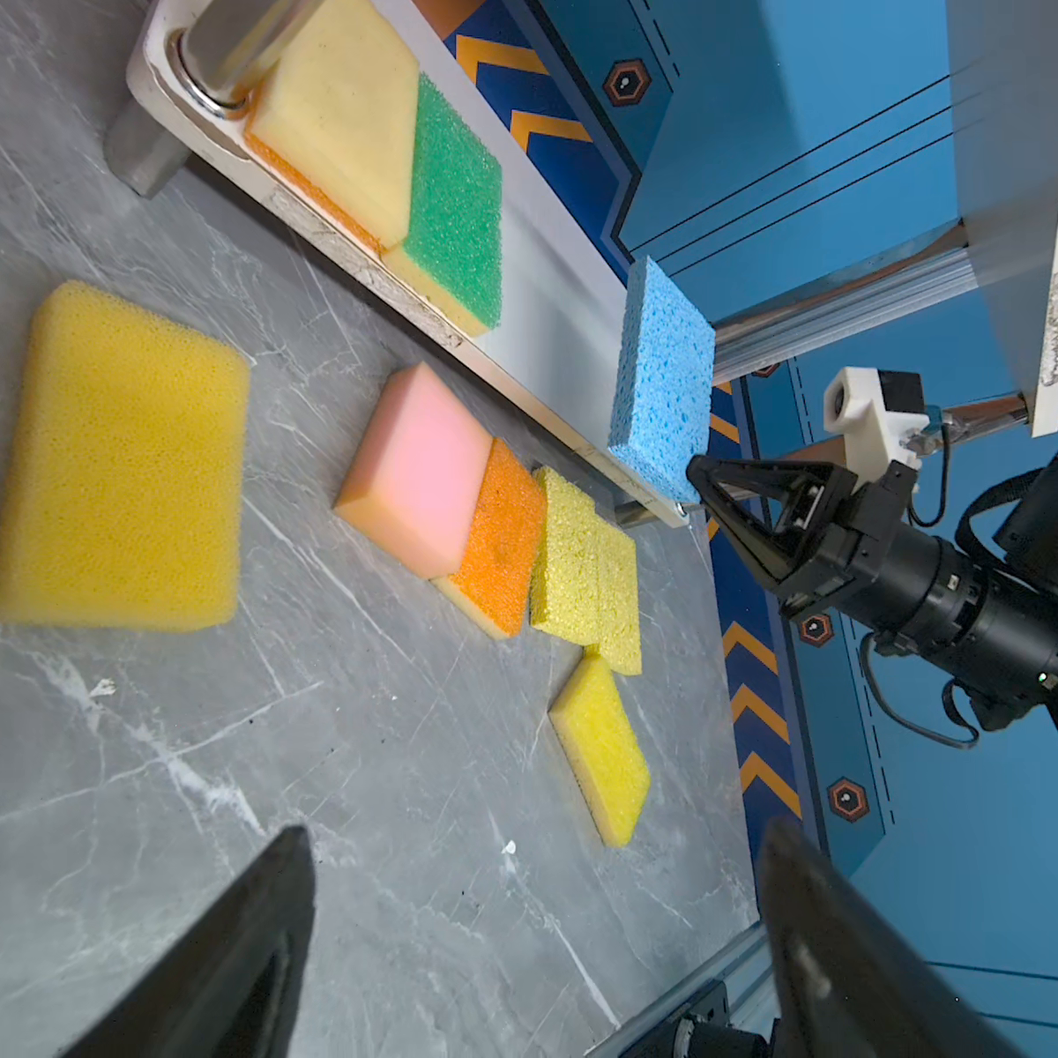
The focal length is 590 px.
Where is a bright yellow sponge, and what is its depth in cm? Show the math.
Position in the image: (563, 578)
Endpoints: (565, 478), (565, 638)
Apparent span = 638 - 478 = 160 px
True span: about 12.4 cm
Depth = focal length * true span / apparent span = 590 * 12.4 / 160 = 45.7 cm
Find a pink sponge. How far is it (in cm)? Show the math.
Position in the image: (416, 475)
Endpoints: (389, 553), (456, 398)
Apparent span = sqrt((456 - 389)^2 + (553 - 398)^2) = 169 px
True span: about 10.0 cm
Depth = focal length * true span / apparent span = 590 * 10.0 / 169 = 34.9 cm
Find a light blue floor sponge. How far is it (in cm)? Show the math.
Position in the image: (658, 431)
Endpoints: (652, 487), (677, 287)
Apparent span = sqrt((677 - 652)^2 + (487 - 287)^2) = 202 px
True span: about 12.1 cm
Depth = focal length * true span / apparent span = 590 * 12.1 / 202 = 35.3 cm
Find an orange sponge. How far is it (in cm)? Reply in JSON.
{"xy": [487, 589], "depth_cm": 37.2}
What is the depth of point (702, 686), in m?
0.69
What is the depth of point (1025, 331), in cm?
37.4
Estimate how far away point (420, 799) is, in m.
0.32
